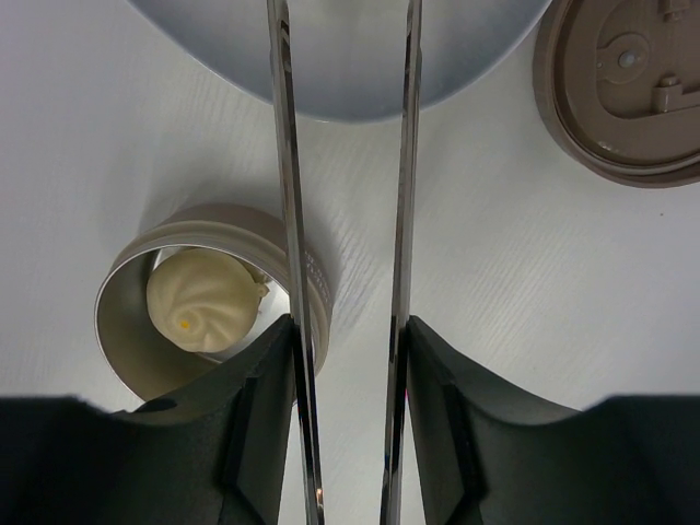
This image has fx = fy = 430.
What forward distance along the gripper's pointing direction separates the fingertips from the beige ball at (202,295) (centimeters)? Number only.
4.6

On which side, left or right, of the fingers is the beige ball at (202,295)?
left

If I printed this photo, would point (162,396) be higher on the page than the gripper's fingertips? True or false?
False.

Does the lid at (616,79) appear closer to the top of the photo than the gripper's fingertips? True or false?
True.

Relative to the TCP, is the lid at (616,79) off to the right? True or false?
True.

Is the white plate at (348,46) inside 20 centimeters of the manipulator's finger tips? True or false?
True.

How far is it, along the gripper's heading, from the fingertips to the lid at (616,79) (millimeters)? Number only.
107

